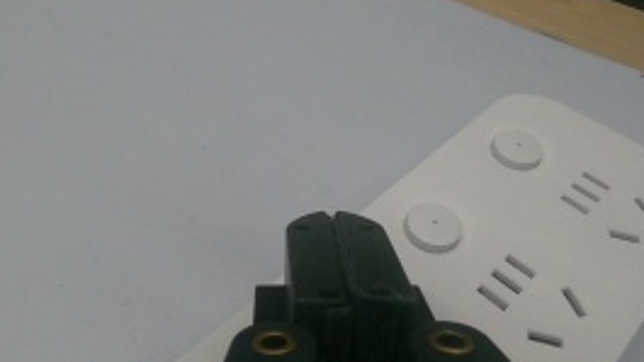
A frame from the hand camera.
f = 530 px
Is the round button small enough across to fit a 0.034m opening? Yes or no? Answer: Yes.
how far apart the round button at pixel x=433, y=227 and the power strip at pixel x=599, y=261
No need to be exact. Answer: 0.04m.
